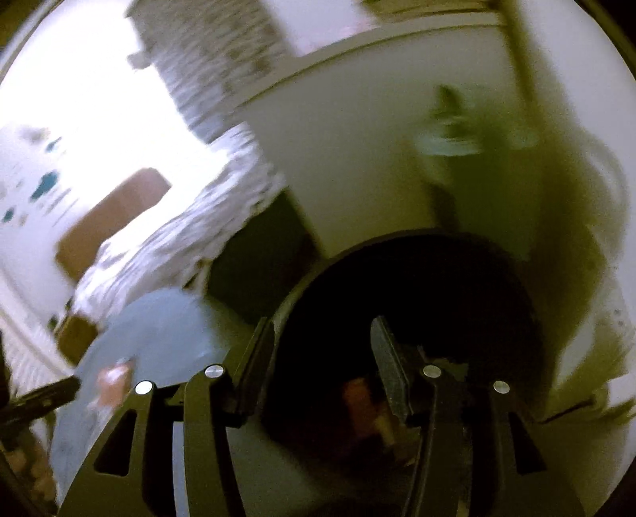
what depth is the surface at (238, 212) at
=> 0.833m
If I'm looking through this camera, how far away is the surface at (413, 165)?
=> 0.442m
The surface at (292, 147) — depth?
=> 0.504m
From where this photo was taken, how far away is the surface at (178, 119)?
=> 1.773m
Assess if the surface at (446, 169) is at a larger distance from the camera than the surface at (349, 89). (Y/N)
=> N
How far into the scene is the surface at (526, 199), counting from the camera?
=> 0.220m
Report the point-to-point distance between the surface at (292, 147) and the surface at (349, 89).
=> 0.188m
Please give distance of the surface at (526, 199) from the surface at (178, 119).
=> 2.591m
